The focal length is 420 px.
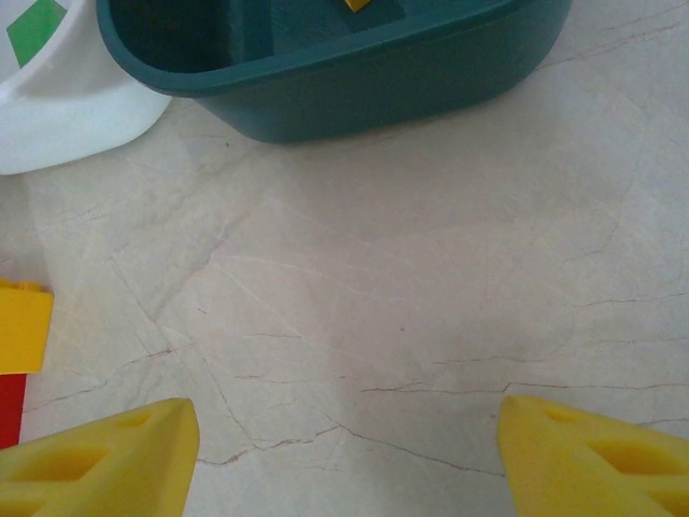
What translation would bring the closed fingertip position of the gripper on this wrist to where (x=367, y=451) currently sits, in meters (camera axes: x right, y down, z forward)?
(0.009, 0.033, 0.057)

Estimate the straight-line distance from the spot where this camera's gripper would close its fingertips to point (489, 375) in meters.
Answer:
0.070

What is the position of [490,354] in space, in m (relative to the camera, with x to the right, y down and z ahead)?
(0.051, 0.032, 0.144)

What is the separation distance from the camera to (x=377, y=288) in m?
0.160

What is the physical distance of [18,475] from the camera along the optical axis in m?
0.062

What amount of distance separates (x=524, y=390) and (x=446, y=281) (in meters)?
0.044

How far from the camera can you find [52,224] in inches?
8.69

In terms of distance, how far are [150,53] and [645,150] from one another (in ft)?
0.566

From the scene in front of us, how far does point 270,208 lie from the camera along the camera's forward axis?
18.2 centimetres

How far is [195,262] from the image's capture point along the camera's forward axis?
0.188 metres

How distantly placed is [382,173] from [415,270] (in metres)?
0.041

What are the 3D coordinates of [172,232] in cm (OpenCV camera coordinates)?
(-7.7, -1.3, 19.5)

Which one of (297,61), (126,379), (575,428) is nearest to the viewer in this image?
(575,428)

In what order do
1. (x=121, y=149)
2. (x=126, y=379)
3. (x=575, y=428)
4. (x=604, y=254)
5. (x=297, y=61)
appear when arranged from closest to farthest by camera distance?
(x=575, y=428), (x=297, y=61), (x=604, y=254), (x=126, y=379), (x=121, y=149)

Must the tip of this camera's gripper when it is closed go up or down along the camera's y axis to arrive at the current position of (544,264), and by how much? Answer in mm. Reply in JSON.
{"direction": "up", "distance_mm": 34}

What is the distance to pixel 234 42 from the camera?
0.652ft

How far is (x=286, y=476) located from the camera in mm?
157

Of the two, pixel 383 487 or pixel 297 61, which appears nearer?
pixel 297 61

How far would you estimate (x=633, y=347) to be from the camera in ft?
0.432

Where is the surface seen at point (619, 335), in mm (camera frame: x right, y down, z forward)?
(89, 24, 133)

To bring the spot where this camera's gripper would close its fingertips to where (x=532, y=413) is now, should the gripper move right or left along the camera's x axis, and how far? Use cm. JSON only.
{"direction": "right", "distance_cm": 3.5}

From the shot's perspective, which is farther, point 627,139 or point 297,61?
point 627,139

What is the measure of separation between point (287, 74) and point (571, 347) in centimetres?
12.1

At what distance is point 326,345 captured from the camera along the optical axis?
16.2cm

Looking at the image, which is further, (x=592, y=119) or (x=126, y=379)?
(x=126, y=379)

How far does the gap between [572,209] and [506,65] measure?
5.3cm

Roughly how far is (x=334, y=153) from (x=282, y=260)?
0.163 feet
